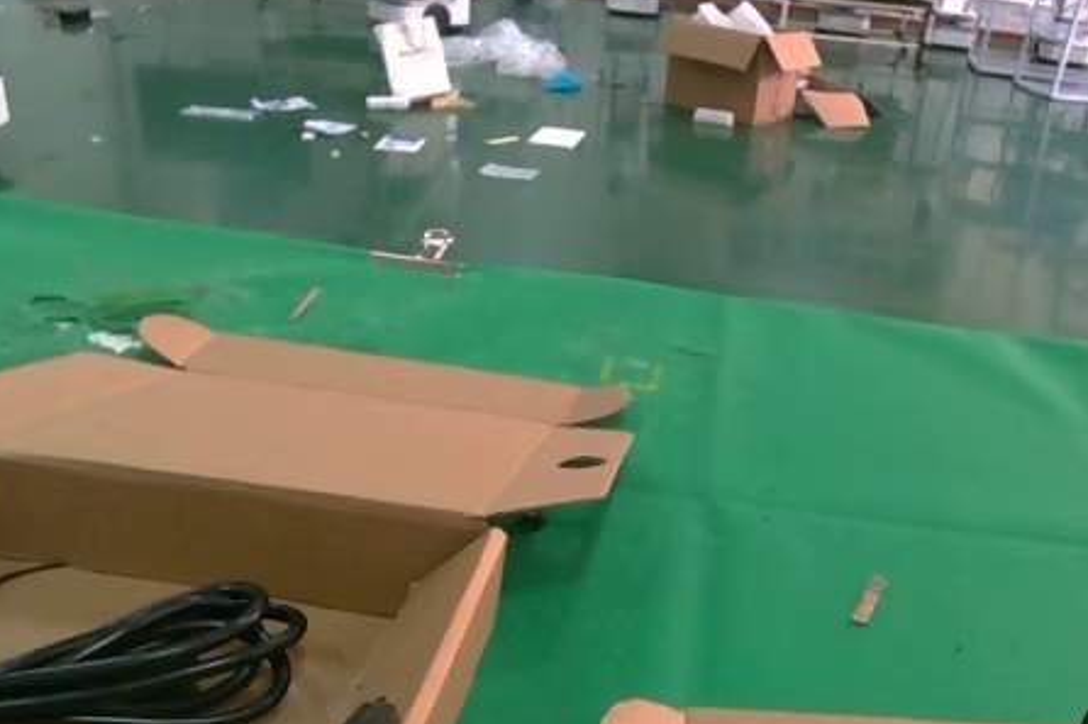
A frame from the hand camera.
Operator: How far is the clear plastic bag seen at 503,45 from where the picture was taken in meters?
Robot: about 4.783 m
